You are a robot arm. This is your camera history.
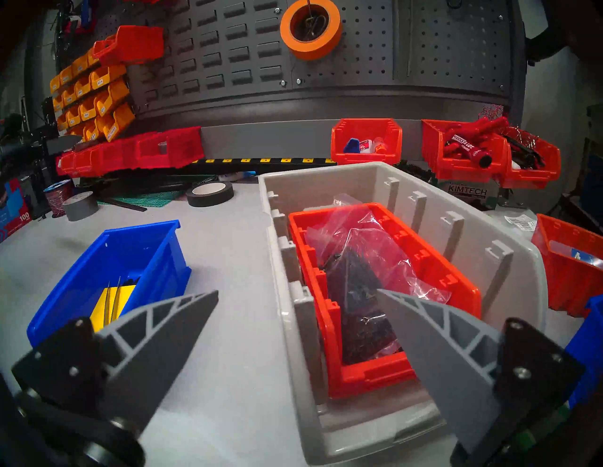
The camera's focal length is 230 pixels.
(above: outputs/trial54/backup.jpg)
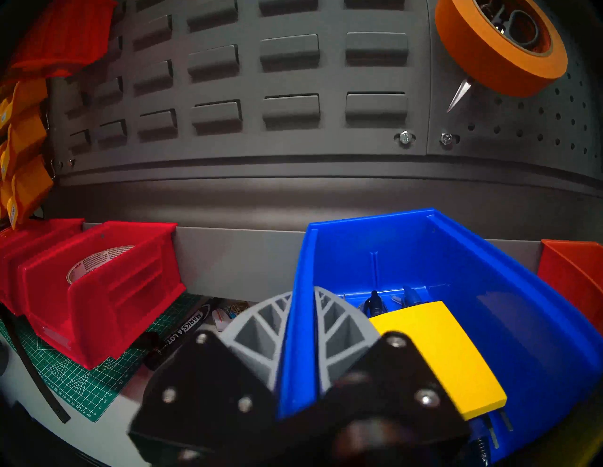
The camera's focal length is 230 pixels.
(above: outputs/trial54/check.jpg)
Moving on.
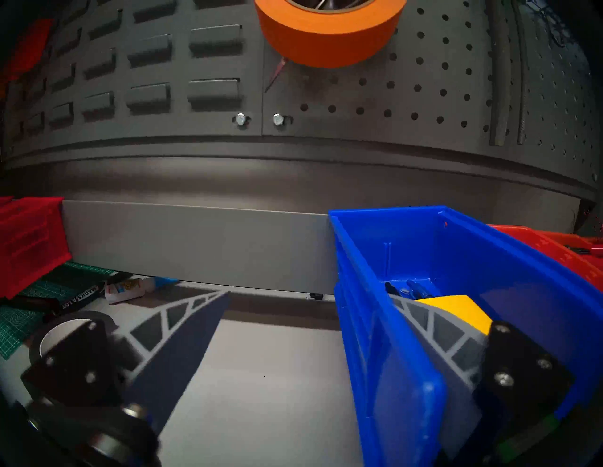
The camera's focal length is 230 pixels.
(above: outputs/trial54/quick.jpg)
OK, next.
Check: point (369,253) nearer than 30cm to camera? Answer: yes
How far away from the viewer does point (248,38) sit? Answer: roughly 18.4cm
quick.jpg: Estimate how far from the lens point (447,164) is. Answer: roughly 21.2cm
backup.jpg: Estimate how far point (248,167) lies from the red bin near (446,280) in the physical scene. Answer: roughly 64.0cm
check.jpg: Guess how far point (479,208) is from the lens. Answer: roughly 22.3cm
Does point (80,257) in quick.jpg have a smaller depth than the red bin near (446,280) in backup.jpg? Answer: no
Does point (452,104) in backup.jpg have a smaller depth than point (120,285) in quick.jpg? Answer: no
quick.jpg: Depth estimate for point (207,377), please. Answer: roughly 21.1cm
